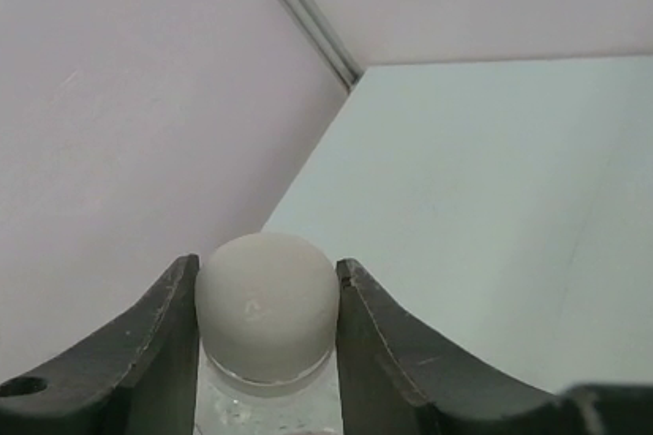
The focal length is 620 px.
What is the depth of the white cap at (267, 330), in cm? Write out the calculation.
True size ≈ 3.3 cm
Edges: (267, 233), (267, 383)
Apparent size = 383 - 233 = 150 px
Depth = focal length · true size / apparent size = 620 · 3.3 / 150 = 13.6 cm
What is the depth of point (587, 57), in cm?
72.8
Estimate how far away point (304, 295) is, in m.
0.133
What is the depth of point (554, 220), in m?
0.621
